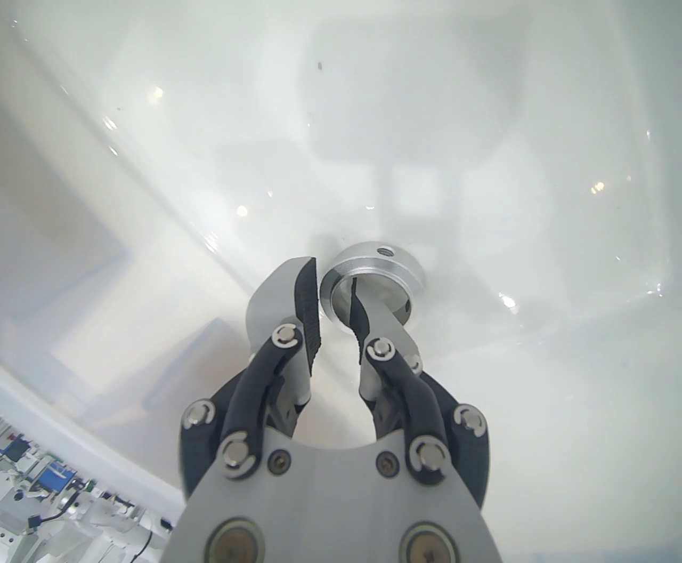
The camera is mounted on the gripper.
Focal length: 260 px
Does point 84,444 sit beyond the 200 mm mark from the camera? Write 1 for yes and 0 for no.

0

When you look at this photo, can you tell me which of the two, point 482,279 or point 562,122, is positioned farther away from the camera that took it?

point 482,279

Depth check: which is nearer the camera, point 137,538 or point 417,220?

point 417,220

Which lies at a shorter distance from the camera: point 51,264 or the metal collar at 394,261?

the metal collar at 394,261

How far back from the lens is point 262,413? Answer in mm.

68 mm

